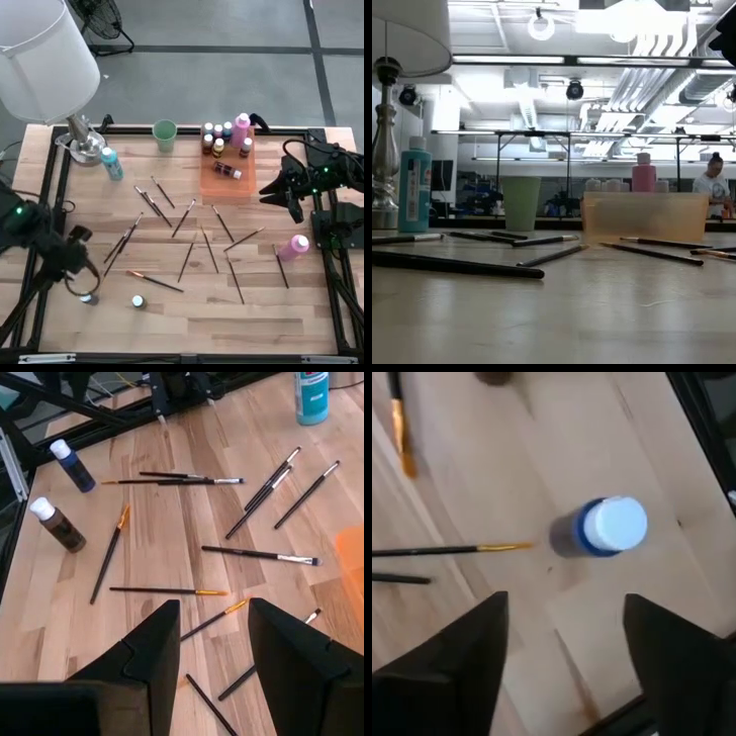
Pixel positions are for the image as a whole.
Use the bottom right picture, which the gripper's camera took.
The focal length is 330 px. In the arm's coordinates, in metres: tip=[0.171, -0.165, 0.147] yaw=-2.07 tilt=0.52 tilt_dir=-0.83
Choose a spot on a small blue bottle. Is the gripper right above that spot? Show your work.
Small blue bottle: at (601, 527)
Where the gripper would land: (518, 608)
Gap right in the image: about 0.027 m
Gap up in the image: about 0.040 m
Image right, in the arm's axes = (cos(yaw), sin(yaw)) = (cos(-2.07), sin(-2.07)) = (-0.479, -0.878)
Image up, in the arm's axes = (-sin(yaw), cos(yaw)) = (0.878, -0.479)
Move = gap right * image right + gap up * image up = 0.027 * (-0.479, -0.878) + 0.040 * (0.878, -0.479) = (0.022, -0.043) m
Target = tip + move = (0.171, -0.165) + (0.022, -0.043) = (0.193, -0.208) m
Distance to move = sqrt(0.022^2 + (-0.043)^2) = 0.048 m
Lined up (within 0.02 m)? 0.048 >= 0.02, so no
